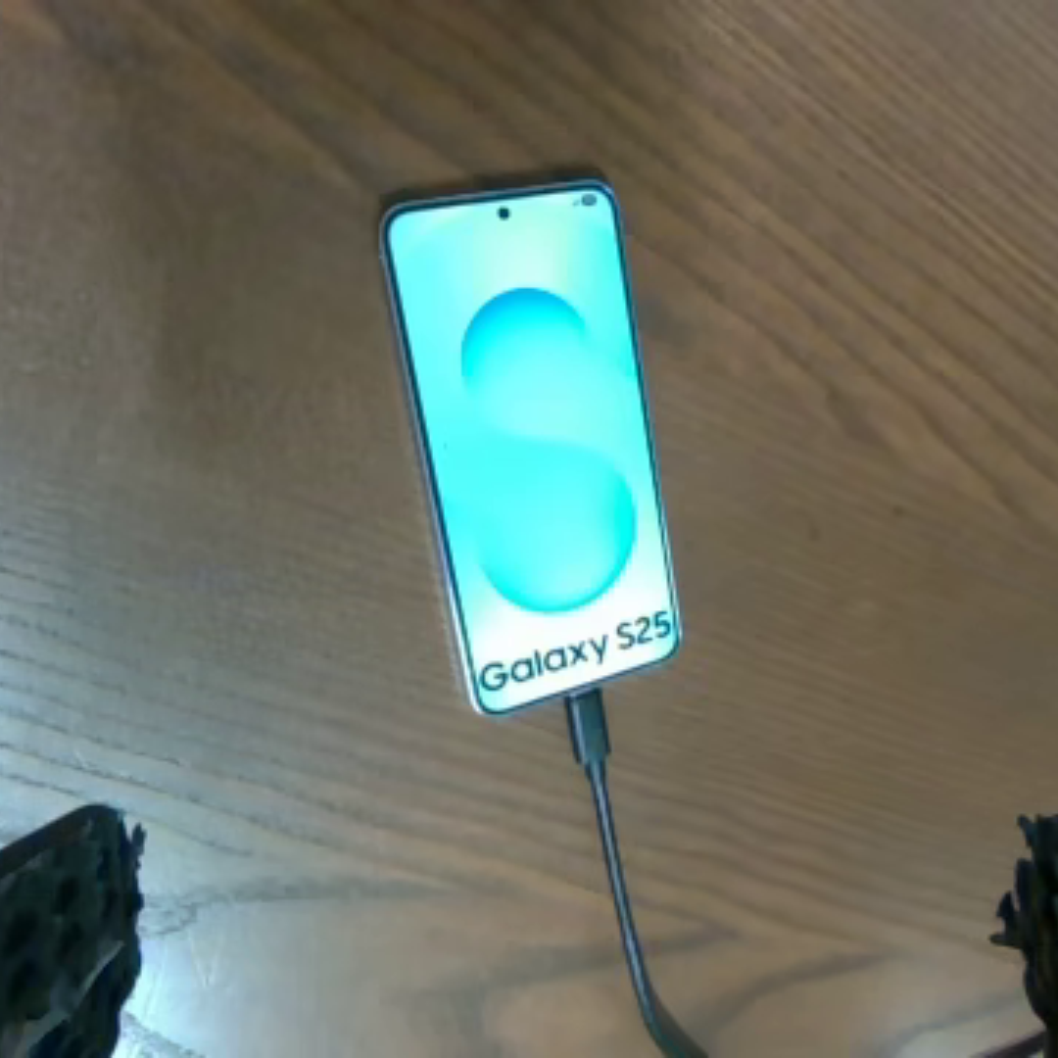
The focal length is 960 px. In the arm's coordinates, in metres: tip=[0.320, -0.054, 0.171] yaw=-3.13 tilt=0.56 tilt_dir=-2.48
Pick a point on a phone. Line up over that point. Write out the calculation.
Phone: pixel (504, 260)
Where the gripper would land: (267, 578)
Offset right in the image ≈ 0.063 m
Offset up in the image ≈ 0.085 m
Image right, in the arm's axes = (cos(yaw), sin(yaw)) = (cos(-3.13), sin(-3.13)) = (-1.000, -0.012)
Image up, in the arm's axes = (-sin(yaw), cos(yaw)) = (0.012, -1.000)
Move = offset right × image right + offset up × image up = 0.063 × (-1.000, -0.012) + 0.085 × (0.012, -1.000) = (-0.062, -0.086) m
New position = tip + move = (0.320, -0.054) + (-0.062, -0.086) = (0.258, -0.140) m
Distance to move = √((-0.062)² + (-0.086)²) = 0.106 m
Lined up already (within 0.02 m)? 0.106 ≥ 0.02, so no
